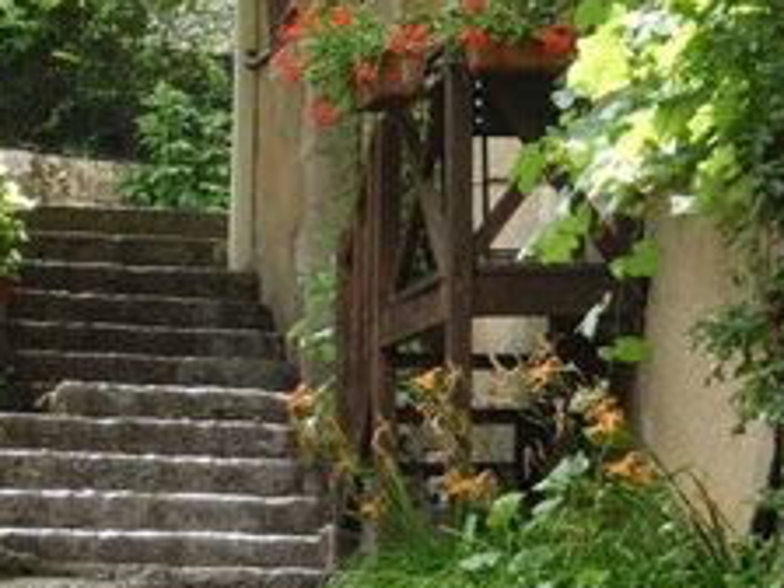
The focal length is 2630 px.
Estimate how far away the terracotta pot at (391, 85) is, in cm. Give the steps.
Edges: (358, 82), (425, 82)
Real size ≈ 23.1 cm
Apparent size = 425 - 358 = 67 px
Distance from the camera = focal length * real size / apparent size = 2630 * 23.1 / 67 = 906.8 cm
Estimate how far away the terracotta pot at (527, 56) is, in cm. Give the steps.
Edges: (466, 52), (574, 53)
Real size ≈ 34.2 cm
Apparent size = sqrt((574 - 466)^2 + (53 - 52)^2) = 108 px
Distance from the camera = focal length * real size / apparent size = 2630 * 34.2 / 108 = 832.8 cm
